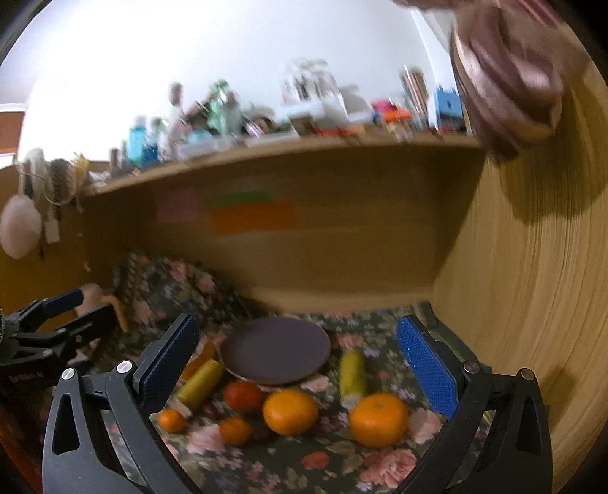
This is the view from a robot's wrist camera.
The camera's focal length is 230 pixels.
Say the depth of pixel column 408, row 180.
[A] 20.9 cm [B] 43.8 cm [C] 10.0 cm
[B]

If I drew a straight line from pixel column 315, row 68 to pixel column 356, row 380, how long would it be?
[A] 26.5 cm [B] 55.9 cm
[B]

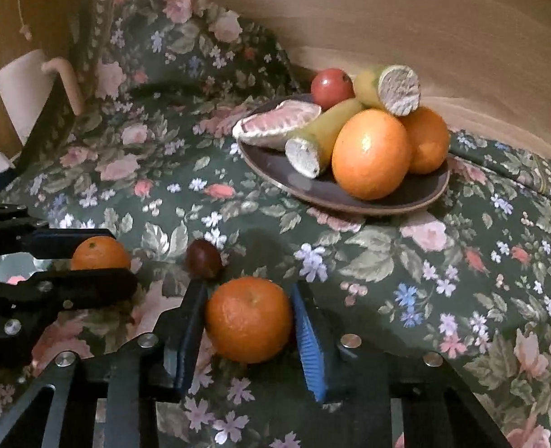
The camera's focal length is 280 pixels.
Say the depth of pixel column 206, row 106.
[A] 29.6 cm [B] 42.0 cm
[A]

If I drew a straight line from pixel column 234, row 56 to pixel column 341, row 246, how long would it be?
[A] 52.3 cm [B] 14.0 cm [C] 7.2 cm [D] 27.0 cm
[D]

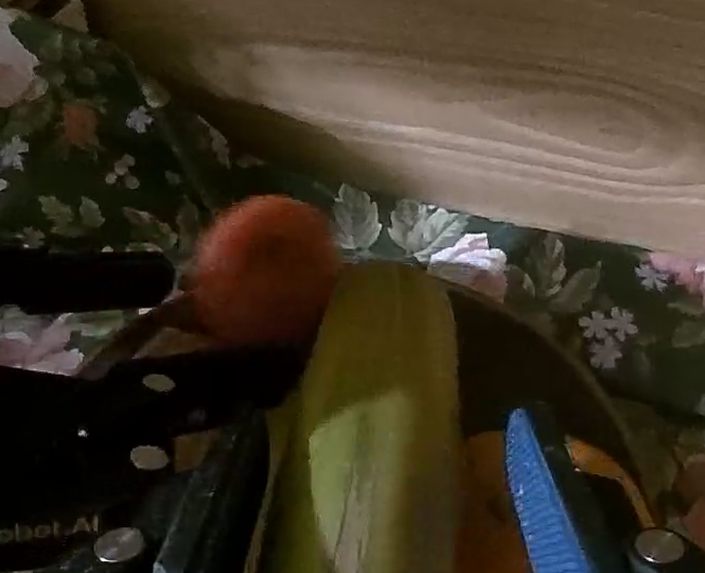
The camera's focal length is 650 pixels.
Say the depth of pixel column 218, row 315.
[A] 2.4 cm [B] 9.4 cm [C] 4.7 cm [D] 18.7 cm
[D]

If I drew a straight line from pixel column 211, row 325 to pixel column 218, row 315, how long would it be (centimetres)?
0.5 cm.

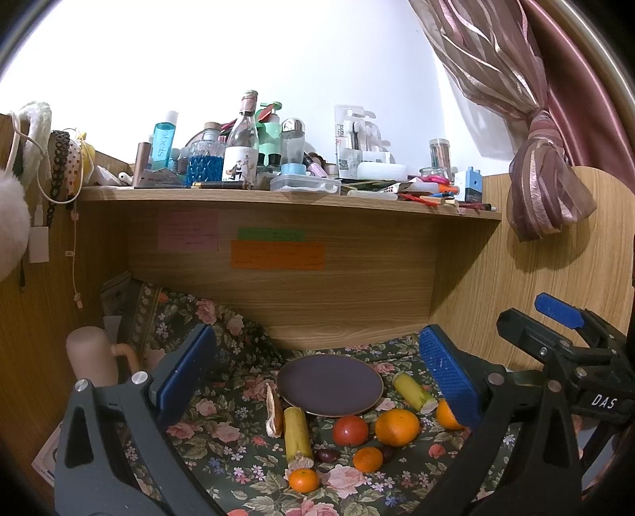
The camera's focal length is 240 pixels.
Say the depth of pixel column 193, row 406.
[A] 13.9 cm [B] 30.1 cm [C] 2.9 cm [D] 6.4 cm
[B]

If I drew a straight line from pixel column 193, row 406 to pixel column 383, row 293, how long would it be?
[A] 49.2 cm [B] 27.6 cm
[A]

